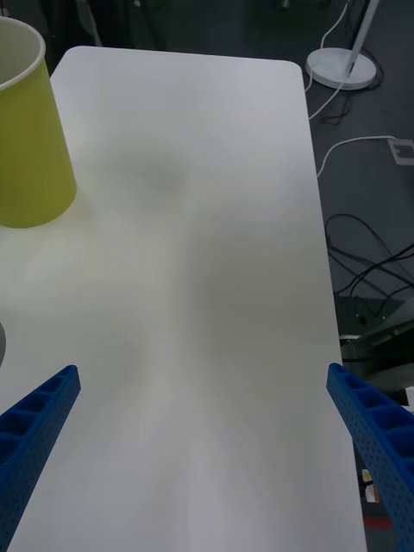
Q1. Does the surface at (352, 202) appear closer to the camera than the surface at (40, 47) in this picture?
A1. no

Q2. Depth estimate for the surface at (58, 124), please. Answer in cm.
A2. 47.3 centimetres

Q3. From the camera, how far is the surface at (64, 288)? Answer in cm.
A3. 49.4 centimetres

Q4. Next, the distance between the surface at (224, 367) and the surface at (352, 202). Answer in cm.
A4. 158.6 centimetres

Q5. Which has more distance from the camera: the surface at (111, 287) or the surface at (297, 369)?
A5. the surface at (111, 287)

